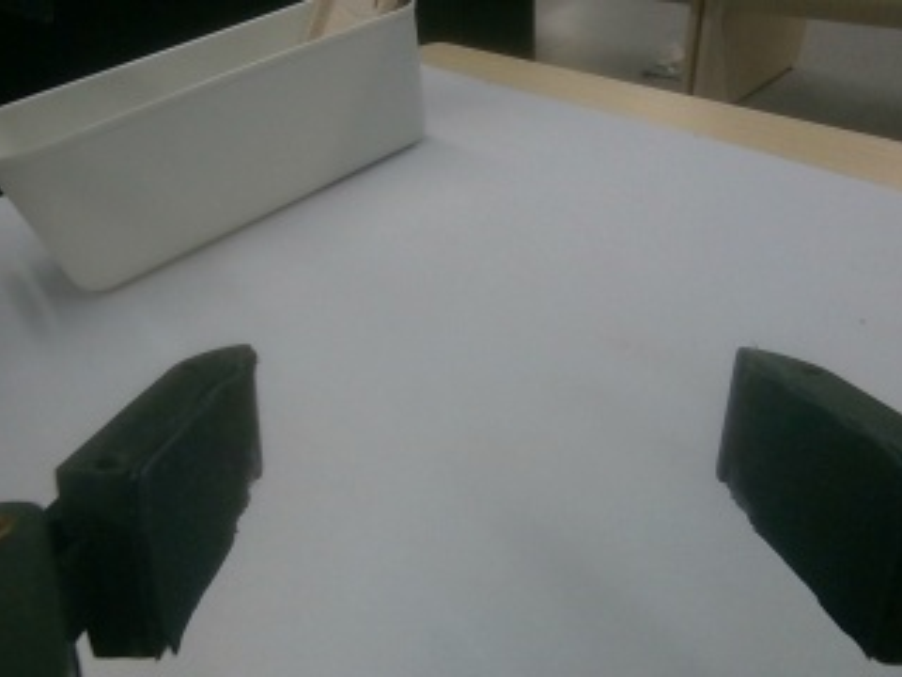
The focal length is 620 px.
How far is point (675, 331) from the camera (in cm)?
27.9
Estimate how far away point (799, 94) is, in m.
1.88
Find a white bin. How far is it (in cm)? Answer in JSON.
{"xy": [153, 153], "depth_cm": 34.4}
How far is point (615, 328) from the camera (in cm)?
28.6
